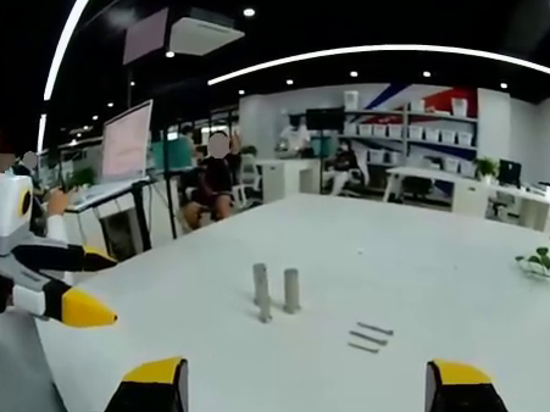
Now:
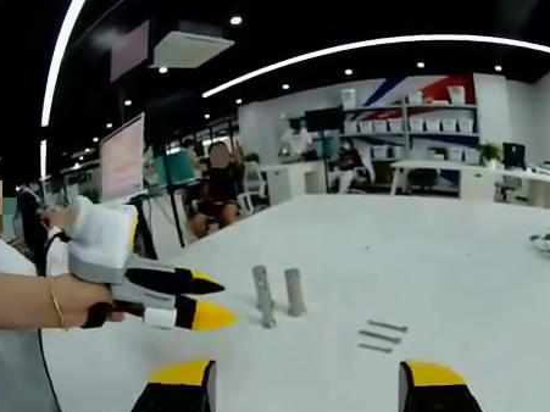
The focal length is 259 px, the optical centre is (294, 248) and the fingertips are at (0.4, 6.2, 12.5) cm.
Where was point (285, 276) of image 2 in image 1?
[285, 275]
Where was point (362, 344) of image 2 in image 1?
[351, 344]
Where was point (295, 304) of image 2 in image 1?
[291, 302]
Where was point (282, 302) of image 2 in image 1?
[278, 299]
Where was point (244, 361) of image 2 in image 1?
[239, 353]
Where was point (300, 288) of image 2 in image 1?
[297, 287]
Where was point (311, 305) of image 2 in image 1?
[305, 304]
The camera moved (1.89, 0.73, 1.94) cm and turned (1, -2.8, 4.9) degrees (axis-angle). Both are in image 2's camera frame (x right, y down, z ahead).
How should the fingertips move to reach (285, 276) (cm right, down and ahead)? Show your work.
Same point in image 1: (285, 275)
Lens distortion: small
Without the rotation = (285, 275) rotated by (-1, 2.8, -4.9) degrees = (300, 280)
Disparity in x = 300 - 285 = 15 px
Pixels from centre = 300 - 294 = 6 px
Depth = (focal length · move right - pixels from centre · move ahead) / disparity = (259 · 1.89 - 6 · 1.94) / 15 = (489.51 - 11.64) / 15 = 477.87 / 15 = 31.9 cm
Right of the camera = (x - centre x) · depth / focal length = (285 - 294) · 31.9 / 259 = -1.1 cm
Down from the camera = (y - centre y) · depth / focal length = (276 - 248) · 31.9 / 259 = 3.4 cm
Offset = (right, down, depth) - fingertips = (-1.1, 3.4, 31.9) - (0.4, 6.2, 12.5) = (-1.5, -2.8, 19.4) cm
Is that point where the fingertips would close? no
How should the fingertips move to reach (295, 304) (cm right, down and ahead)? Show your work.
Same point in image 1: (291, 302)
Lens distortion: small
Without the rotation = (291, 302) rotated by (-1, 2.8, -4.9) degrees = (309, 306)
Disparity in x = 309 - 295 = 14 px
Pixels from centre = 309 - 294 = 15 px
Depth = (focal length · move right - pixels from centre · move ahead) / disparity = (259 · 1.89 - 15 · 1.94) / 14 = (489.51 - 29.1) / 14 = 460.41 / 14 = 32.9 cm
Right of the camera = (x - centre x) · depth / focal length = (295 - 294) · 32.9 / 259 = 0.1 cm
Down from the camera = (y - centre y) · depth / focal length = (304 - 248) · 32.9 / 259 = 7.1 cm
Offset = (right, down, depth) - fingertips = (0.1, 7.1, 32.9) - (0.4, 6.2, 12.5) = (-0.3, 0.9, 20.4) cm
Is that point where the fingertips would close? no
